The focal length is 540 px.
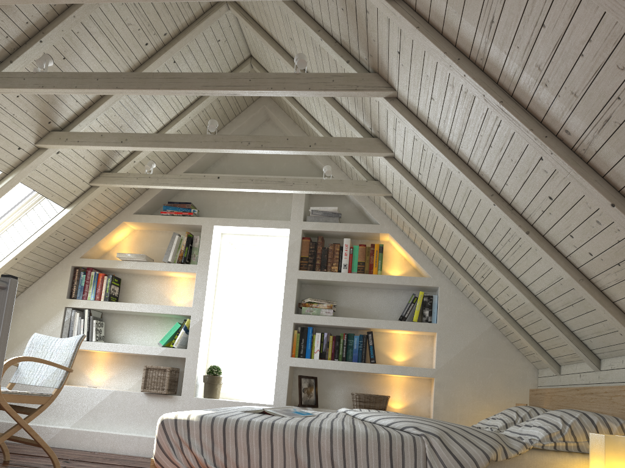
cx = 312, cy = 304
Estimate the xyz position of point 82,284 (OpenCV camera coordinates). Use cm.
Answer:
(-183, -15, 425)

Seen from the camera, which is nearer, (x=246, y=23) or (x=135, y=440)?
(x=246, y=23)

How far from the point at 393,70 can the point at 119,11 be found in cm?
163

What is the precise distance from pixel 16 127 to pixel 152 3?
3.36ft

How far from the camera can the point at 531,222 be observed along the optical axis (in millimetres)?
2167

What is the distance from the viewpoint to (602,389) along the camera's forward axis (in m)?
2.32

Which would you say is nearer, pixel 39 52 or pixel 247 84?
pixel 247 84

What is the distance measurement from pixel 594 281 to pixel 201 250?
2853 millimetres

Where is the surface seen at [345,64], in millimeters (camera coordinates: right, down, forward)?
(148, -1087, 2434)

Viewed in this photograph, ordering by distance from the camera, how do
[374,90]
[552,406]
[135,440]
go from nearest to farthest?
[374,90], [552,406], [135,440]

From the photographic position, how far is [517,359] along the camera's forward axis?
3716mm

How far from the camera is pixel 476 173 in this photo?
2.25m

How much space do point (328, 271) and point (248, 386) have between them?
1134mm

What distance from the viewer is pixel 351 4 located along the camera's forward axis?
6.78 feet

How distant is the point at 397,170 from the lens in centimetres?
292

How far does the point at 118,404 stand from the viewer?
13.2ft

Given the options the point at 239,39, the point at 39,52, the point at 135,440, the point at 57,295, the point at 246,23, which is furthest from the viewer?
the point at 57,295

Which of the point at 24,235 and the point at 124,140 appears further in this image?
the point at 24,235

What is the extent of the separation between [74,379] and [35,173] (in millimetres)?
1727

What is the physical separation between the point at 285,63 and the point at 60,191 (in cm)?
175

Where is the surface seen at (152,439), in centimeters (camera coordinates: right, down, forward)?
(-116, 98, 387)

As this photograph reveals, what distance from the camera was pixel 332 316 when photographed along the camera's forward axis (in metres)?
4.14

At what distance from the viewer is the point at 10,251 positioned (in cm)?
381
